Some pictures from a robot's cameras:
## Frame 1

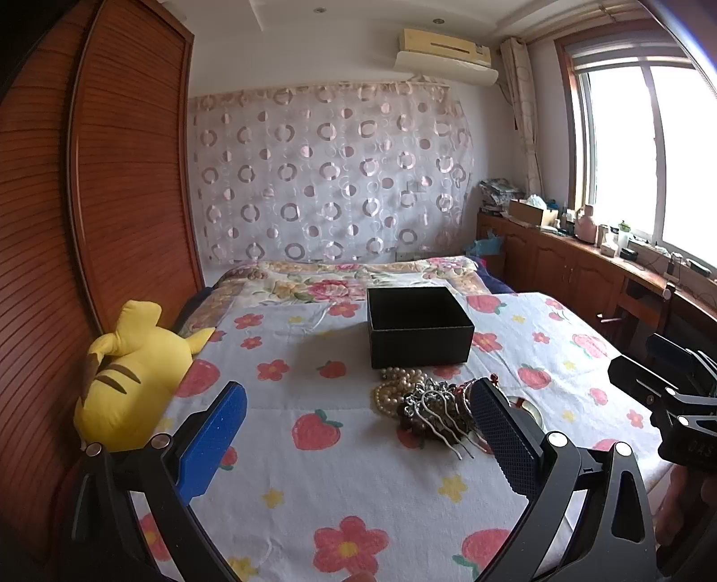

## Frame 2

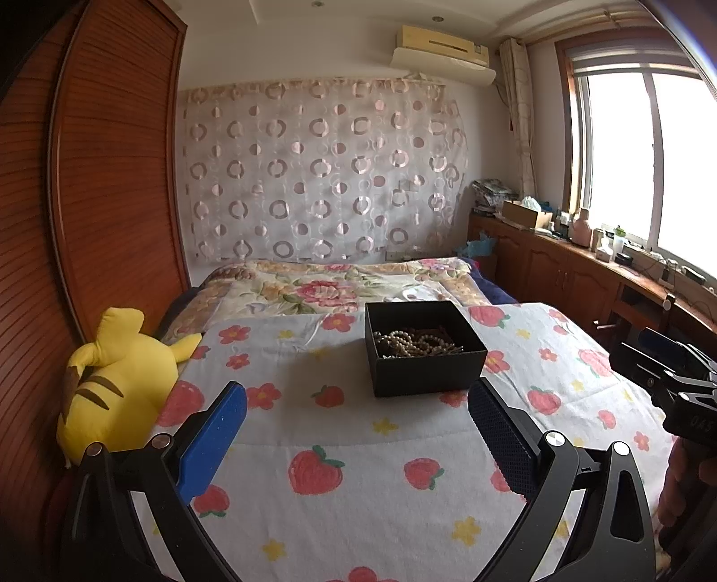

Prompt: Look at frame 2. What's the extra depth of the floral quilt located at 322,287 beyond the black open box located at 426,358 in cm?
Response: Around 97.5 centimeters.

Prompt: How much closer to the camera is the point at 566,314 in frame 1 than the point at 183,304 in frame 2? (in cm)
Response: 56.5 centimeters.

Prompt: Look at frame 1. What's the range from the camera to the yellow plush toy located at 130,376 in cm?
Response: Around 43.2 centimeters.

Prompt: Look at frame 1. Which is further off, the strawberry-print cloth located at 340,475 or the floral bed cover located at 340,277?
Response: The floral bed cover.

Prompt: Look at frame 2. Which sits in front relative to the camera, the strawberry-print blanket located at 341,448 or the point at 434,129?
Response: The strawberry-print blanket located at 341,448.

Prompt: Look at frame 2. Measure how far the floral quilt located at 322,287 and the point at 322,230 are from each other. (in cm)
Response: Around 98.9 centimeters.

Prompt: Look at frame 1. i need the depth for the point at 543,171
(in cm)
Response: Around 169.7 centimeters.

